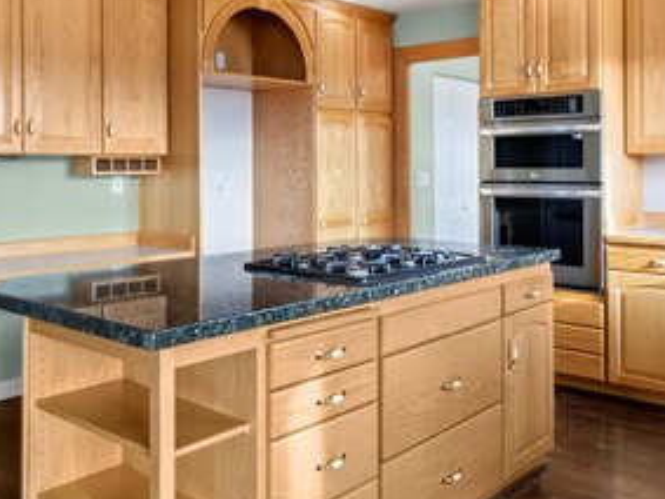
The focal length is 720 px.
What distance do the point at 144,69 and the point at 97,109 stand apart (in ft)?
1.29

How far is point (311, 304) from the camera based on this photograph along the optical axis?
1883 millimetres

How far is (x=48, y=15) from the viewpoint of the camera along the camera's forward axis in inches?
146

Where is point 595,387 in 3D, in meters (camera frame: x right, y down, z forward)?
(1.47, 0.75, 4.11)

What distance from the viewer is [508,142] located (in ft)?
14.0

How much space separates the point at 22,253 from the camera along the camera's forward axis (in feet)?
13.3

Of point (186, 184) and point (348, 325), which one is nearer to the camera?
point (348, 325)

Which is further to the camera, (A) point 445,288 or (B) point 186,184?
(B) point 186,184

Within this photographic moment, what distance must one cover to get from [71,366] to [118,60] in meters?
2.47

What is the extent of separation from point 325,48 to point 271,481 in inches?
140

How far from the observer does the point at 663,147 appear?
3977 mm

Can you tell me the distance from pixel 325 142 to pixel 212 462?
3183 mm

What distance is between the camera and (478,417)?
262 cm

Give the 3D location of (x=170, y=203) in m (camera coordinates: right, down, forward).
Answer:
(-0.99, -0.29, 4.37)

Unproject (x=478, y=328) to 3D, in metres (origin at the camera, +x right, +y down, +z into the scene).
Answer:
(0.51, 0.27, 2.59)

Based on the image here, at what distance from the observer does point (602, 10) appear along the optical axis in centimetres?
385

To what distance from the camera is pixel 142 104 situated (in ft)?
13.7

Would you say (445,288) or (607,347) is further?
(607,347)

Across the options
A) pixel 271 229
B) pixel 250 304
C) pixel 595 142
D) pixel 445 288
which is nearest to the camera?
pixel 250 304

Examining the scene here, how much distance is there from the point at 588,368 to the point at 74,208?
10.1 feet

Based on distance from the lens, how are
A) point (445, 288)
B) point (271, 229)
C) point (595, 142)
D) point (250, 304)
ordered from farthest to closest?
point (271, 229)
point (595, 142)
point (445, 288)
point (250, 304)

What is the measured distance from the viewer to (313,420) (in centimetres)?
195

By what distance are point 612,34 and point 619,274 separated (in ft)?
4.36
